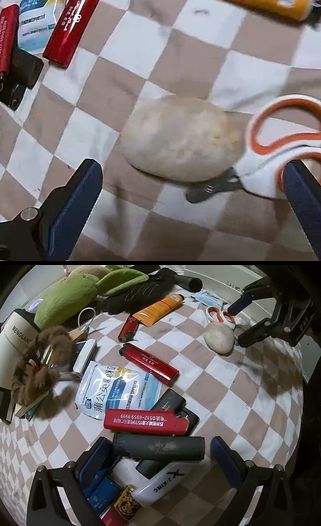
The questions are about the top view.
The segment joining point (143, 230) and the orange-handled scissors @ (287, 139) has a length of 4.0 inches.
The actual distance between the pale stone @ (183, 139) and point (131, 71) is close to 2.4 inches.
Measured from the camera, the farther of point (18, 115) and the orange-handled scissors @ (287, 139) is point (18, 115).
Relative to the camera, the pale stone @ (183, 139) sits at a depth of 5.1 inches.
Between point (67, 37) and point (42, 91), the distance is 1.8 inches.
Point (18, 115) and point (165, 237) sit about 5.6 inches from each other.
